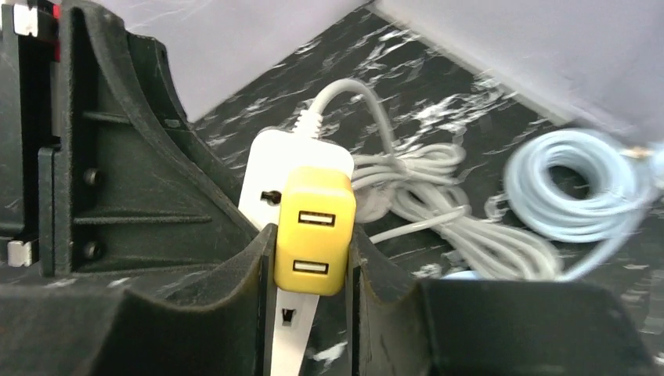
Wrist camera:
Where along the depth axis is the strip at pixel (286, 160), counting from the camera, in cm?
Around 15.8cm.

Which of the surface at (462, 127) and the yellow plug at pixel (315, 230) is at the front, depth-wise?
The nearer one is the yellow plug at pixel (315, 230).

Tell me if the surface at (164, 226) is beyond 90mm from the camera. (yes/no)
yes

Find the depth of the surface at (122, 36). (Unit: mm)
Close to 126mm.

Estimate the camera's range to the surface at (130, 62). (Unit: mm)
127mm or so.

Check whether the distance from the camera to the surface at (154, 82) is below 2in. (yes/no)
no

